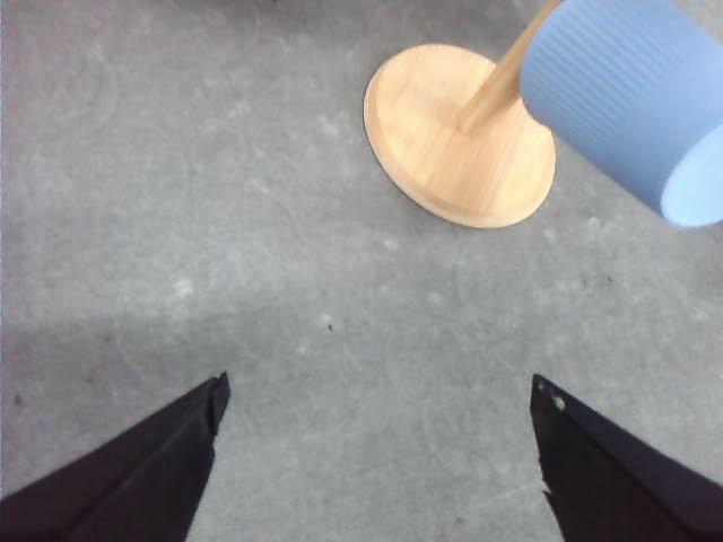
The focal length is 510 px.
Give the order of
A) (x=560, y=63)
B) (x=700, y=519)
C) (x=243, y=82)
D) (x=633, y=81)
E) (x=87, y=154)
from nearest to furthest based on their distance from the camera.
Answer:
1. (x=700, y=519)
2. (x=633, y=81)
3. (x=560, y=63)
4. (x=87, y=154)
5. (x=243, y=82)

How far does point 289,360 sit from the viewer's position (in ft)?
0.911

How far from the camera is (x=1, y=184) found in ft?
0.857

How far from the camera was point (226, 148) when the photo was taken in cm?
31.4

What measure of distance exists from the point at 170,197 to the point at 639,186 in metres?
0.239

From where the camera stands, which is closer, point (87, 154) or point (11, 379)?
point (11, 379)

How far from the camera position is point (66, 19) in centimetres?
31.0

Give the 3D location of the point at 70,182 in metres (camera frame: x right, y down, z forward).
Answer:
(-0.162, -0.047, 0.274)

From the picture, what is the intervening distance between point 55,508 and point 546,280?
33.2 centimetres

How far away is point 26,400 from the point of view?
23.0 centimetres

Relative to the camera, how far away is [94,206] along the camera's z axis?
0.273 m

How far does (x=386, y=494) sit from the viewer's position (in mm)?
268

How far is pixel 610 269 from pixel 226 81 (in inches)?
11.94

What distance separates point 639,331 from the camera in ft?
1.221

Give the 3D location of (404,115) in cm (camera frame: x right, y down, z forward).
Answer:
(2.0, -10.8, 35.8)

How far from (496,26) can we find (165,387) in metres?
0.398

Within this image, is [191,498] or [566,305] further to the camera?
[566,305]

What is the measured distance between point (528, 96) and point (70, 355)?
254 millimetres

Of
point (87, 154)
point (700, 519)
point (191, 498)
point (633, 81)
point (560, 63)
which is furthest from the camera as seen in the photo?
point (87, 154)

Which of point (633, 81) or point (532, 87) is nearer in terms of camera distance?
point (633, 81)

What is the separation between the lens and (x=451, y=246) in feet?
1.129

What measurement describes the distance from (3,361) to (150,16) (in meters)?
0.229

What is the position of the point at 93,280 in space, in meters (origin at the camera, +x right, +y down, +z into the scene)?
(-0.142, 0.005, 0.259)
